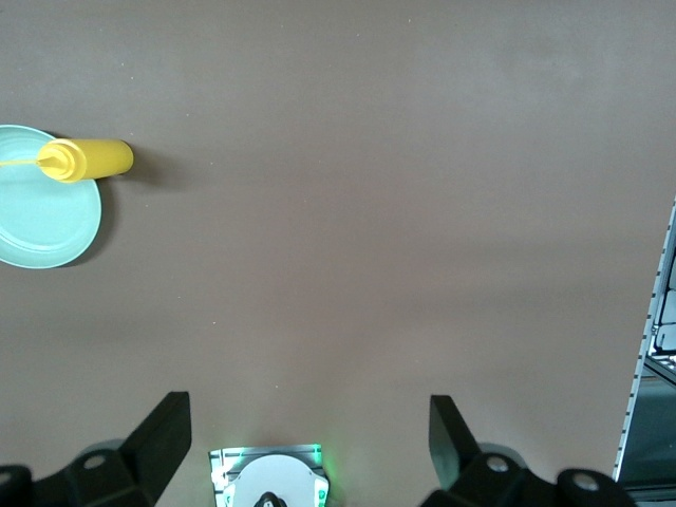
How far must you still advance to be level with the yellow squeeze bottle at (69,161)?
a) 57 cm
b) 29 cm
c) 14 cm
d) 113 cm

b) 29 cm

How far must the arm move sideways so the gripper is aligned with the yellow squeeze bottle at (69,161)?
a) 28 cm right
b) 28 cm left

b) 28 cm left

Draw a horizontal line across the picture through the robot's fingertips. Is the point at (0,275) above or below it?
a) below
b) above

b) above

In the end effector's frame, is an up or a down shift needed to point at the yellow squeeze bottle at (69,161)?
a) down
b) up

b) up

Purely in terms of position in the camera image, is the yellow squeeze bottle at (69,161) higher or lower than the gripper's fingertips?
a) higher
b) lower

a) higher

